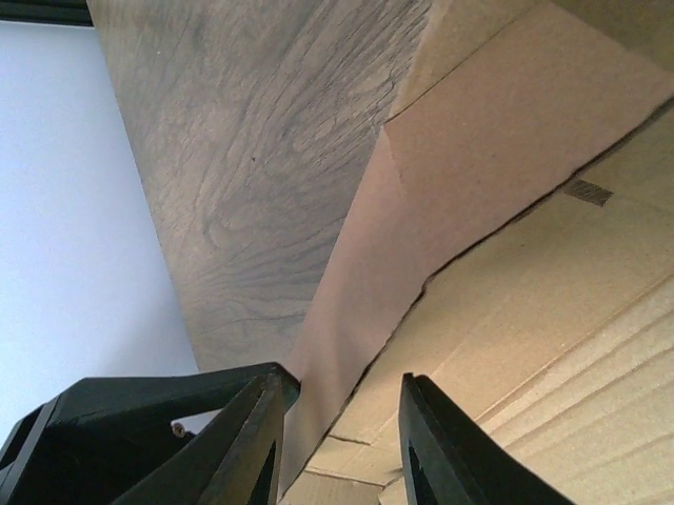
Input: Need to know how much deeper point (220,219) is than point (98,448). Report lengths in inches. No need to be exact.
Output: 10
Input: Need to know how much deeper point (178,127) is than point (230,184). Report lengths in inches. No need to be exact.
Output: 3
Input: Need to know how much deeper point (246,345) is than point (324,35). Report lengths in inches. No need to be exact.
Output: 8
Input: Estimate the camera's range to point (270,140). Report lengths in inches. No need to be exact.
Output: 11
